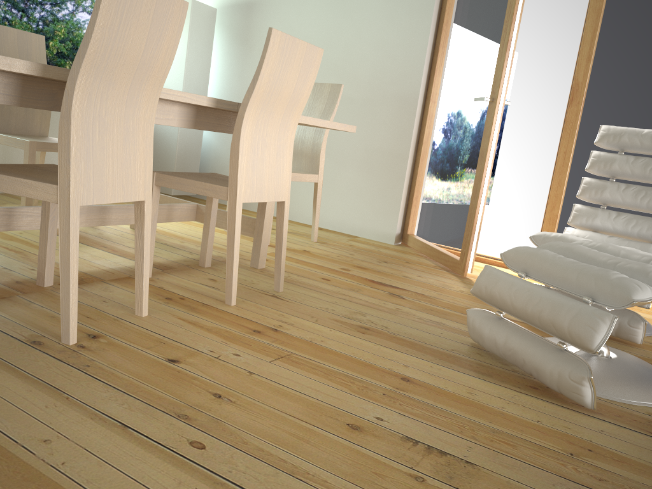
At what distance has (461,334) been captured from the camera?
86.4 inches

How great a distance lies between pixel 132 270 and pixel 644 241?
8.17 feet

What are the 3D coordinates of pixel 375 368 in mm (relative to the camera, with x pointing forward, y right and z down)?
(1729, 153, 433)

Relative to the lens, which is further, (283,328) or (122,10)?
(283,328)

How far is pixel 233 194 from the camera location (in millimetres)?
2080

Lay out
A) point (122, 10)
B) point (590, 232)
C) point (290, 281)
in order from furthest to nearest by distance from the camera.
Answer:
point (590, 232)
point (290, 281)
point (122, 10)

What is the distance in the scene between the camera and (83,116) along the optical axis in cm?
153

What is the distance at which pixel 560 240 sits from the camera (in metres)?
2.60

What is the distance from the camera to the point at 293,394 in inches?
58.2

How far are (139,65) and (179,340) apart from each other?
828 mm

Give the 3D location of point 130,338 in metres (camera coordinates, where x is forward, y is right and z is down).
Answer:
(1.68, -0.58, 0.33)

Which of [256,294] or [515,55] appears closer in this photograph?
[256,294]

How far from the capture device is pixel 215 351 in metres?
1.68

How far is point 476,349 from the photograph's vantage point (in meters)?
2.05

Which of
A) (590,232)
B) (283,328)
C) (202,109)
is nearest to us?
(283,328)

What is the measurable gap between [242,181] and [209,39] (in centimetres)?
280

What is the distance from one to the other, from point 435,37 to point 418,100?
463mm

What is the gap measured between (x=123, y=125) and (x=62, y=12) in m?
3.25

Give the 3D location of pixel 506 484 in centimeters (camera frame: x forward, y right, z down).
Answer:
(121, 39, 55)

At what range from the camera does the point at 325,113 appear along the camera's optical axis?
3573 millimetres

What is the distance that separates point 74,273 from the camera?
5.11 ft

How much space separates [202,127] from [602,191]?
6.91 ft

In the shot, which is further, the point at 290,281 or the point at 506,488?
the point at 290,281
